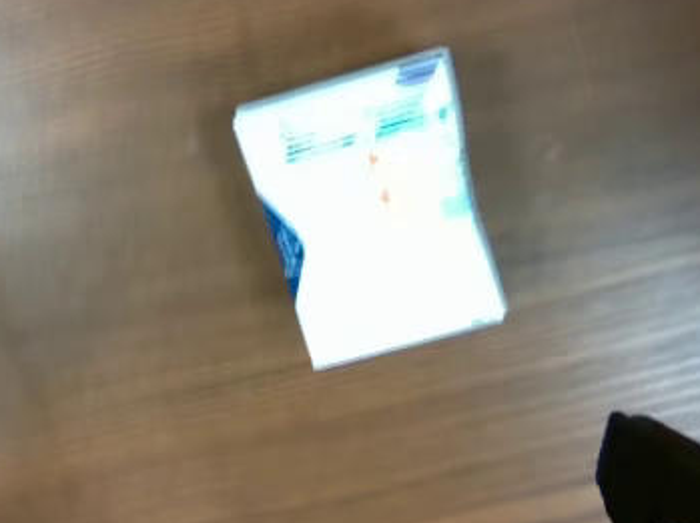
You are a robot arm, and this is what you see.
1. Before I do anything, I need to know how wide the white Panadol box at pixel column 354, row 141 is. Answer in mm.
Maybe 76 millimetres.
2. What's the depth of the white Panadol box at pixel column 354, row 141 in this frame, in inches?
Close to 9.4 inches.
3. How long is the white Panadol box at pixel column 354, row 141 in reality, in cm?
around 11.0 centimetres
